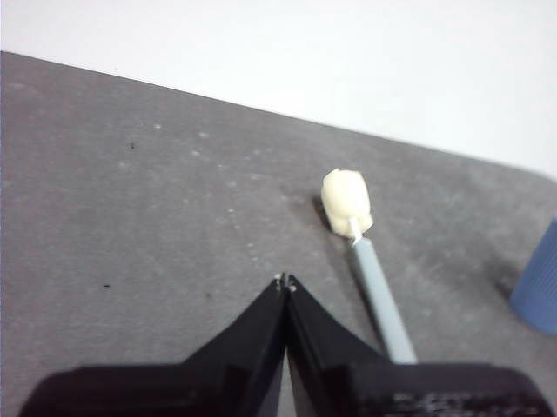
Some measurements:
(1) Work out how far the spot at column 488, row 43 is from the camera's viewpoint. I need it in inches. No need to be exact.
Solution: I'd say 31 inches.
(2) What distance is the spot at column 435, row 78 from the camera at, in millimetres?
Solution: Roughly 813 millimetres from the viewpoint.
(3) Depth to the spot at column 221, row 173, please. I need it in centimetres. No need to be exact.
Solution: Depth: 49 centimetres.
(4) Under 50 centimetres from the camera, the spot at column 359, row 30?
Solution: No
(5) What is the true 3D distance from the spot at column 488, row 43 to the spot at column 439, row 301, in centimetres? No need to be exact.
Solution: About 63 centimetres apart.
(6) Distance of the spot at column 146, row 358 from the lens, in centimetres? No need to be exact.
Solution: Around 24 centimetres.
